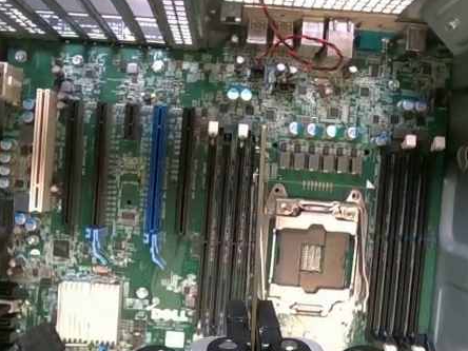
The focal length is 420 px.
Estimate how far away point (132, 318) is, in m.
0.303
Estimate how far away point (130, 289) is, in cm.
30.3
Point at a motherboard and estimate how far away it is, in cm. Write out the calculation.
Pixel: (178, 184)
Endpoints: (13, 222), (438, 210)
Span in pixels = sqrt((438 - 13)^2 + (222 - 210)^2) = 425 px
Physical span ≈ 30.5 cm
Depth = focal length * physical span / span in pixels = 420 * 30.5 / 425 = 30.1 cm
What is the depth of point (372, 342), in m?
0.296
